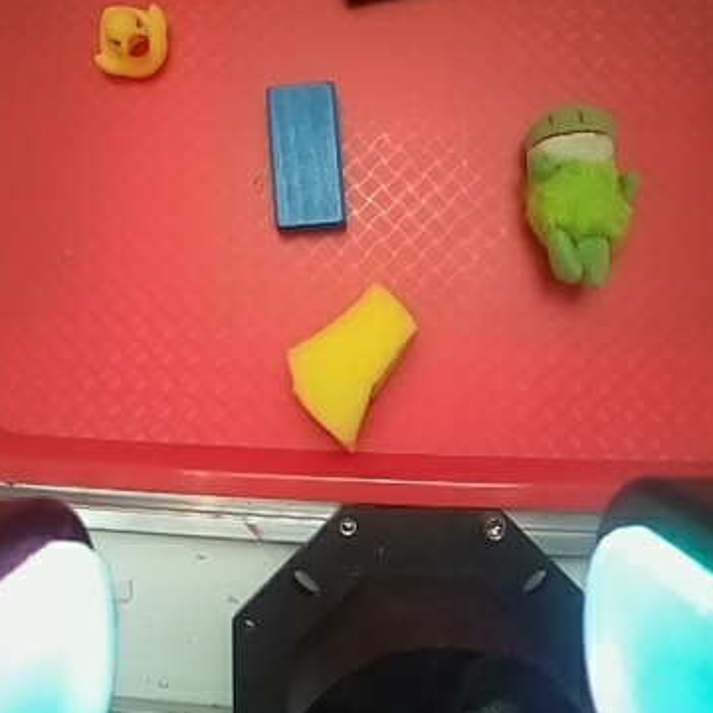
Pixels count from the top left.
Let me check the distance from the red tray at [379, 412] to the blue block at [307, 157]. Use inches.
4.5
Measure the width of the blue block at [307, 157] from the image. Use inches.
1.2
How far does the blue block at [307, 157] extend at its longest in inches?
2.5
